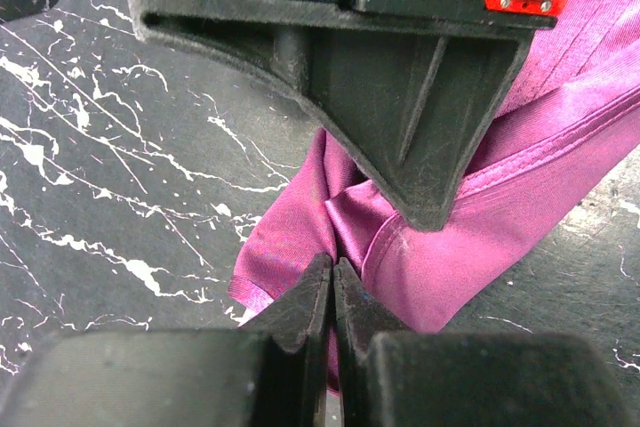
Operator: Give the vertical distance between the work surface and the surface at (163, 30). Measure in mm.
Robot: 97
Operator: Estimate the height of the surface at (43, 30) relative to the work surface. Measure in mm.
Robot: 0
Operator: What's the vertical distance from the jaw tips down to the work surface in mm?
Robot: 34
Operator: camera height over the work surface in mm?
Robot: 172
